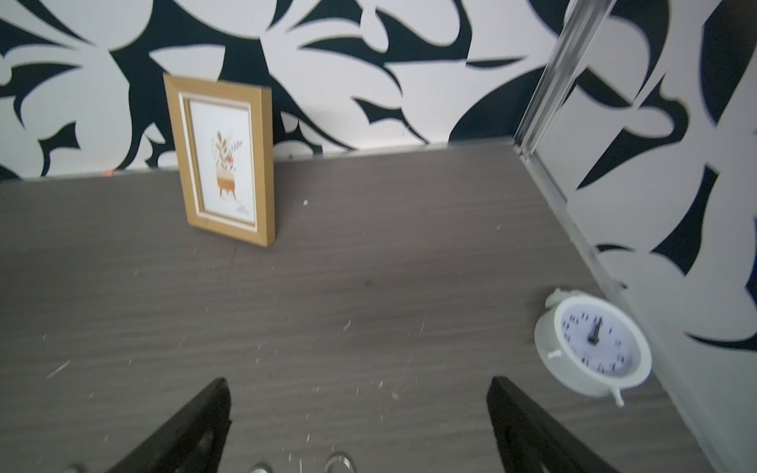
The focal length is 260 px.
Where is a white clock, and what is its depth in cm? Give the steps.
Location: (592, 347)
Edge pixels: (576, 391), (610, 304)
Span in pixels = sqrt((610 - 576)**2 + (391 - 304)**2) = 93 px
Actual span ~ 9.4 cm
Depth = focal length * actual span / span in pixels = 260 * 9.4 / 93 = 26.3 cm
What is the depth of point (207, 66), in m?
0.426
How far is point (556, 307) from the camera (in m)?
0.288
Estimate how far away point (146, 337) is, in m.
0.328
